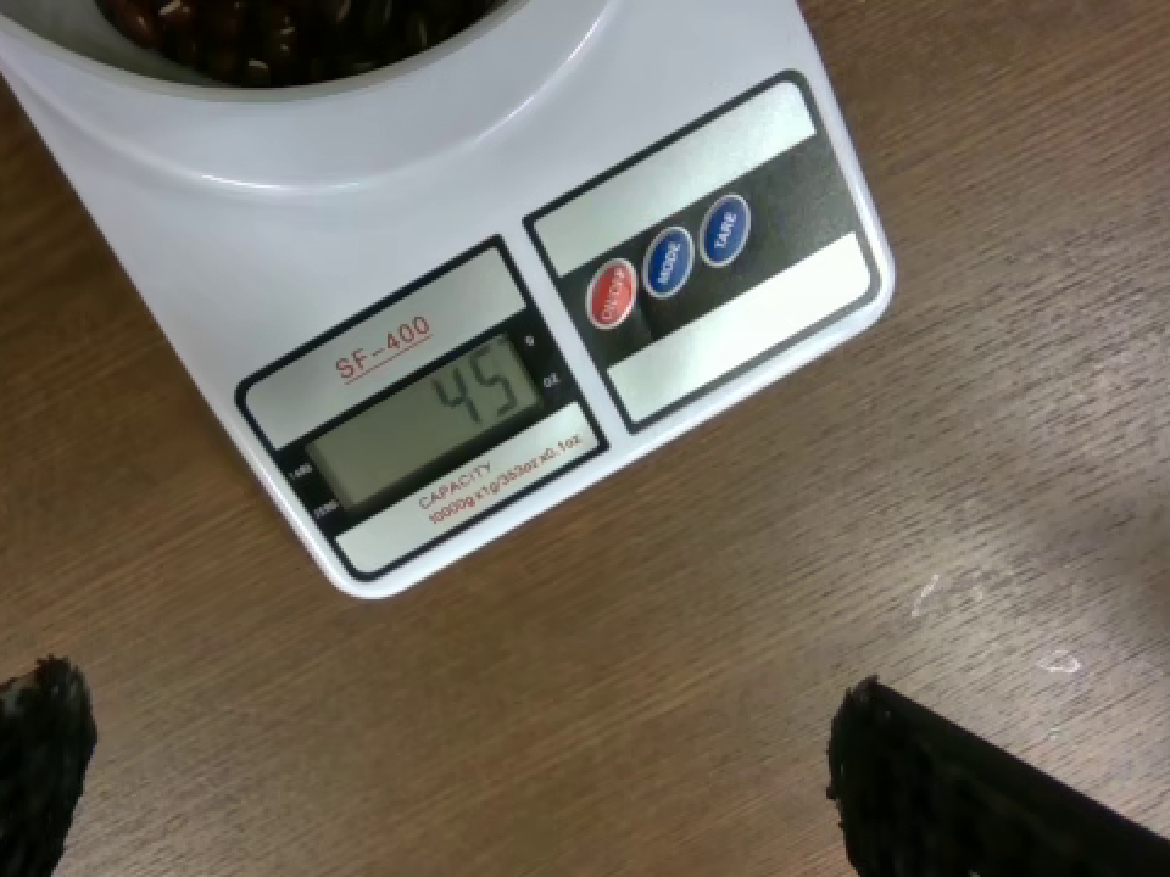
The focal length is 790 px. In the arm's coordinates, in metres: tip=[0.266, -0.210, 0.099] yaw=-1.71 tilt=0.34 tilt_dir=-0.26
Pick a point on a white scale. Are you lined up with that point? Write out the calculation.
White scale: pixel (722, 317)
Going straight down, the gripper lands at: (457, 536)
Error right in the picture ≈ 0.060 m
Error up in the picture ≈ 0.052 m
Picture right, in the arm's axes = (cos(yaw), sin(yaw)) = (cos(-1.71), sin(-1.71)) = (-0.139, -0.990)
Picture up, in the arm's axes = (-sin(yaw), cos(yaw)) = (0.990, -0.139)
Move = error right × picture right + error up × picture up = 0.060 × (-0.139, -0.990) + 0.052 × (0.990, -0.139) = (0.043, -0.067) m
Goal = tip + move = (0.266, -0.210) + (0.043, -0.067) = (0.309, -0.277) m
Distance to move = √(0.043² + (-0.067)²) = 0.080 m
Lined up (within 0.02 m)? 0.080 ≥ 0.02, so no
